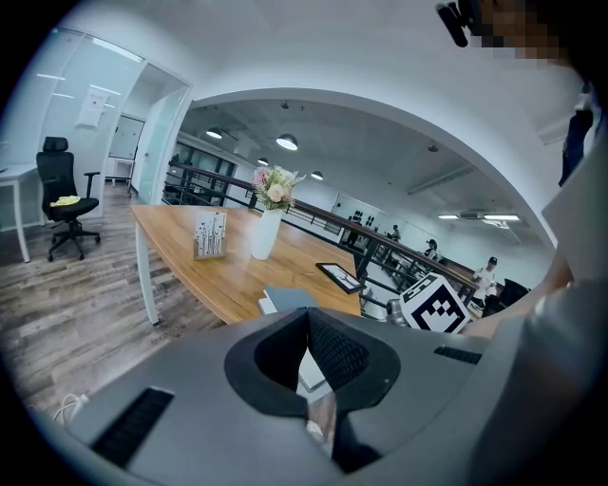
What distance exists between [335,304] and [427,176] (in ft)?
16.716

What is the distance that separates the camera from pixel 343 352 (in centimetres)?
6.7

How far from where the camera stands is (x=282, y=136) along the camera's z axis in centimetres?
276.6

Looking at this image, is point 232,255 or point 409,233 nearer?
point 232,255

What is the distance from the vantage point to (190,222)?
52.8 centimetres

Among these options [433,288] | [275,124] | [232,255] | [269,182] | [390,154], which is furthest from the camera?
[275,124]

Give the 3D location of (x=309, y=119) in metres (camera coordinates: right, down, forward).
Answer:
(0.093, -3.192, 3.085)

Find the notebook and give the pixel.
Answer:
(291, 299)

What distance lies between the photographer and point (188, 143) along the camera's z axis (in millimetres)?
3525

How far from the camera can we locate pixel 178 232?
0.417 m

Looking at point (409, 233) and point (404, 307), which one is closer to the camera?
point (404, 307)

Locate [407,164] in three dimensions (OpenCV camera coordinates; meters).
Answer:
(2.939, -2.217, 3.363)

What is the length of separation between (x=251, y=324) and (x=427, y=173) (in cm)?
519.3

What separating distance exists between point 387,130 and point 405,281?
3.422 meters

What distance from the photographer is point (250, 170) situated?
5.923 m

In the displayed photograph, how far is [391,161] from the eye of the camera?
11.784 ft

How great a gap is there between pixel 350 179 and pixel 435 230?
394.3 centimetres

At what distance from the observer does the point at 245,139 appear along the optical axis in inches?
182.35
